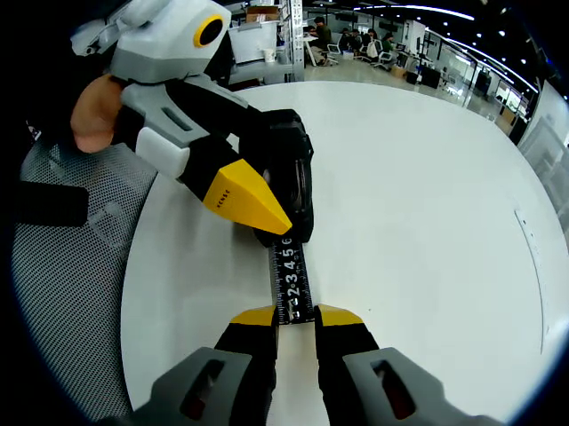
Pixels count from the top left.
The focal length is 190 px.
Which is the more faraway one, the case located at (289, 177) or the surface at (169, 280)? The farther one is the surface at (169, 280).
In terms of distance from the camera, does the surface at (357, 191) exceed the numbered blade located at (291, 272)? Yep.
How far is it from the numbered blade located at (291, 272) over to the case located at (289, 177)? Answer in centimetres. Roughly 6.3 centimetres in a straight line.
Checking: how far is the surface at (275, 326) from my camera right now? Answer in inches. The depth is 3.4 inches.
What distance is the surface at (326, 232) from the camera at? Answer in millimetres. 159 millimetres.
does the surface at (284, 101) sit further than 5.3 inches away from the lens Yep.
